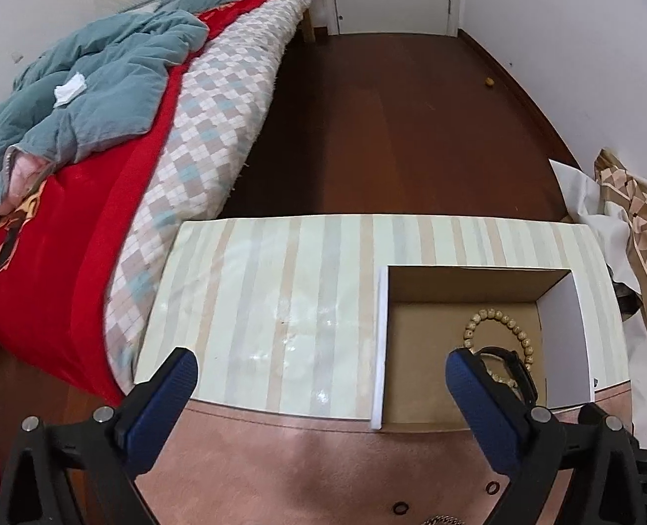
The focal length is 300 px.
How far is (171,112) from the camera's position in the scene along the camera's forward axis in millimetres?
447

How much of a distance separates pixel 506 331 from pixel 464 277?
8.7 centimetres

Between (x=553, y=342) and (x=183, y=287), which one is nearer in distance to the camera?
(x=553, y=342)

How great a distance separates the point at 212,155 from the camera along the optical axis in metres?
0.42

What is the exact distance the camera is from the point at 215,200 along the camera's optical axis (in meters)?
0.41

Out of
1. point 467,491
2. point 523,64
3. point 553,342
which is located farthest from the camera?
point 523,64

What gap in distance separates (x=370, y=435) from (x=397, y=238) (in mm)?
198

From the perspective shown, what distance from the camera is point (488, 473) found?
0.626ft

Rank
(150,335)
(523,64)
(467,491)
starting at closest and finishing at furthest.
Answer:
1. (467,491)
2. (150,335)
3. (523,64)

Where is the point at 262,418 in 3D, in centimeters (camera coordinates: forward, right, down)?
(24.3, -5.4, 14.0)

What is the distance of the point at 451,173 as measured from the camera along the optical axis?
0.94 meters

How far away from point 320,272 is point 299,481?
0.20 meters

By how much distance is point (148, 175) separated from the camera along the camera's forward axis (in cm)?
37.1

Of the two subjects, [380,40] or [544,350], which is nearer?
[544,350]

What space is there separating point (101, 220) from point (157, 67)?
0.37 metres

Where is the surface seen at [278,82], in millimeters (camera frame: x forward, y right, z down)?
(1366, -232, -940)

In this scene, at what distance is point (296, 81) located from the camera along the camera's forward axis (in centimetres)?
135.3

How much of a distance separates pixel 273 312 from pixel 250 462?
0.487ft

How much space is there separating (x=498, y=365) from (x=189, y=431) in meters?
0.30

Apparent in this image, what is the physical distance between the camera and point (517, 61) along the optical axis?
3.403ft

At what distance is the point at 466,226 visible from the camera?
314 millimetres

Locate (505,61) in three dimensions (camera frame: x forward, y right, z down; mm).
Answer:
(1151, 990, -1085)

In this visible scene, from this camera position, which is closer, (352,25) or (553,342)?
(553,342)
